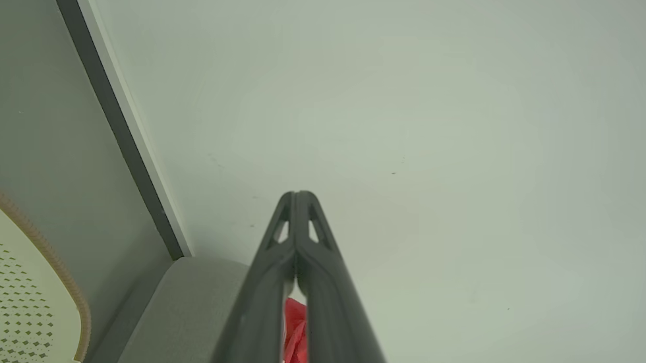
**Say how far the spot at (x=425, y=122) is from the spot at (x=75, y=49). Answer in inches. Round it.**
About 25 inches apart.

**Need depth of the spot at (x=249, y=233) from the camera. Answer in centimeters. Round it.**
Its depth is about 76 centimeters.

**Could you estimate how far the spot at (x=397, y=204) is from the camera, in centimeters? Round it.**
60 centimeters or so.

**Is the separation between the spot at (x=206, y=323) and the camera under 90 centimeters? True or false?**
True

